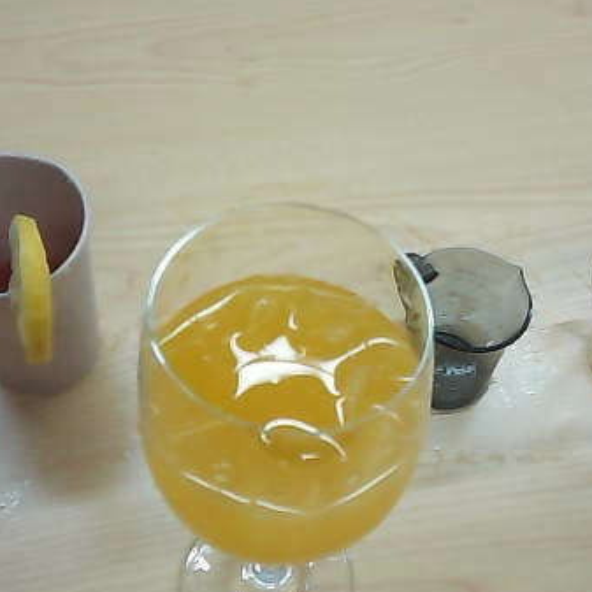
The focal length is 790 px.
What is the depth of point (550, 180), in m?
0.49
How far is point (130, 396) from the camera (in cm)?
38.5
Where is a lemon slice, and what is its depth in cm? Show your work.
Location: (30, 283)
Opposite edges: (30, 218), (30, 362)
Apparent size = 362 − 218 = 144 px
Real size ≈ 5.1 cm
Distance = focal length × real size / apparent size = 790 × 5.1 / 144 = 28.0 cm
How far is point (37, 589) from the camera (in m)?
0.34
